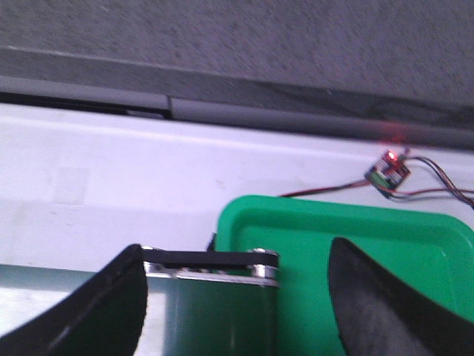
How much further along its pointing direction must the tool tip go to reach the level of the green tray @ (392, 241)? [millimeters]
about 228 millimeters
What is the lateral distance, with direction, from the gripper tips to the green tray @ (392, 241)? [millimeters]
right by 156 millimeters
